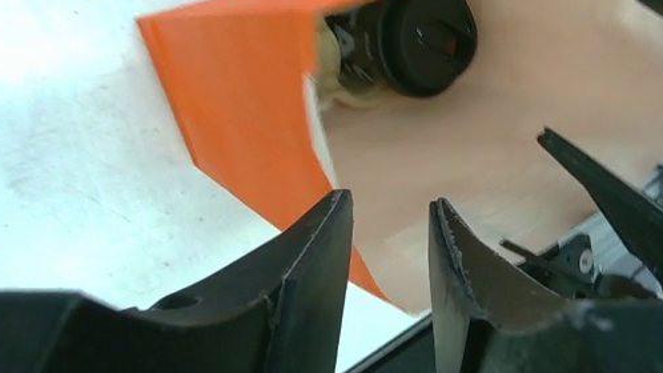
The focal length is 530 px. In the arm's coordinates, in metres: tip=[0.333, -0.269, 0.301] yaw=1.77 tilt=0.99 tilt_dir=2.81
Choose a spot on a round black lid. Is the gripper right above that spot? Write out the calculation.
Round black lid: at (428, 28)
Where the gripper would land: (162, 142)
Offset right in the image ~ 0.149 m
Offset up in the image ~ 0.081 m
Image right, in the arm's axes = (cos(yaw), sin(yaw)) = (cos(1.77), sin(1.77)) = (-0.198, 0.980)
Image up, in the arm's axes = (-sin(yaw), cos(yaw)) = (-0.980, -0.198)
Move = offset right * image right + offset up * image up = 0.149 * (-0.198, 0.980) + 0.081 * (-0.980, -0.198) = (-0.109, 0.130) m
Goal = tip + move = (0.333, -0.269) + (-0.109, 0.130) = (0.224, -0.139) m
Length of the move = sqrt((-0.109)**2 + 0.130**2) = 0.170 m
Lined up (within 0.02 m)? 0.170 >= 0.02, so no
